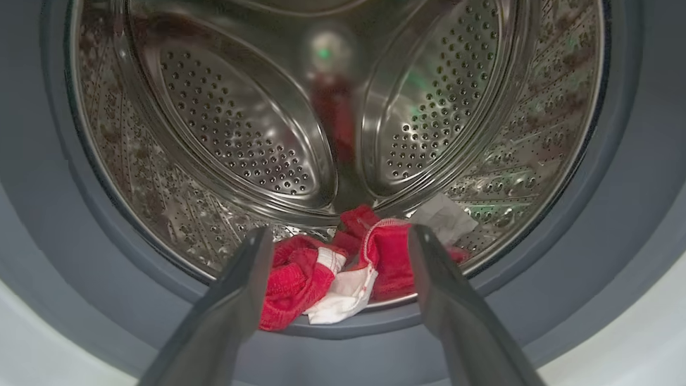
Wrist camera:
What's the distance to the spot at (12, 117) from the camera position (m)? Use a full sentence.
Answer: Relative to the camera, the spot at (12, 117) sits at a depth of 0.149 m.
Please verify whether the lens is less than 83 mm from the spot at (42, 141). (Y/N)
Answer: N
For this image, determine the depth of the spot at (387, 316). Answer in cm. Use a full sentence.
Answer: From the lens, the spot at (387, 316) is about 25.9 cm away.
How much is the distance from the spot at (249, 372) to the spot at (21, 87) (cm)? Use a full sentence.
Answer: Going straight from the spot at (249, 372) to the spot at (21, 87) covers 19.8 cm.
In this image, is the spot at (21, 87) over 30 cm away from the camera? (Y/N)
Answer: N
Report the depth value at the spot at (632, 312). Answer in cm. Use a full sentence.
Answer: Seen from the camera, the spot at (632, 312) lies at a depth of 19.5 cm.
